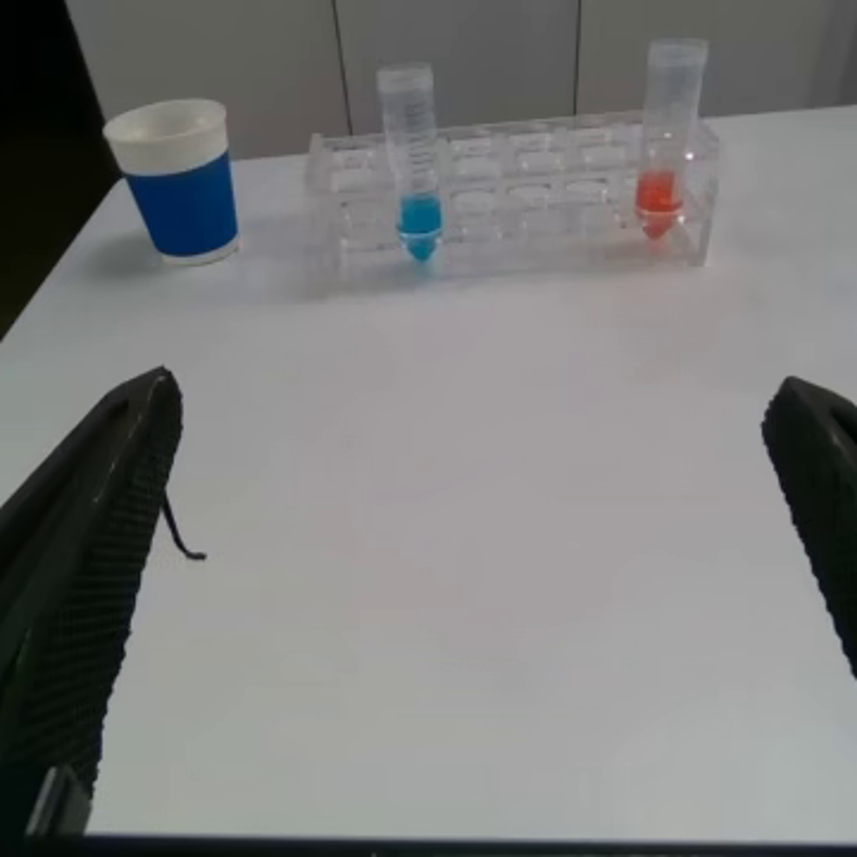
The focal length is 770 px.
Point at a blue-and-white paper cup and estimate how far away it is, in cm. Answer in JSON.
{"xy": [167, 139], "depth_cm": 46.7}
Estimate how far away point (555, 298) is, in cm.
45.4
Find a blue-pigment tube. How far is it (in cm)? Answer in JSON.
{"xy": [405, 82], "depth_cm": 43.5}
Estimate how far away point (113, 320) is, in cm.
48.0
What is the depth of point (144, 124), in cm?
51.6
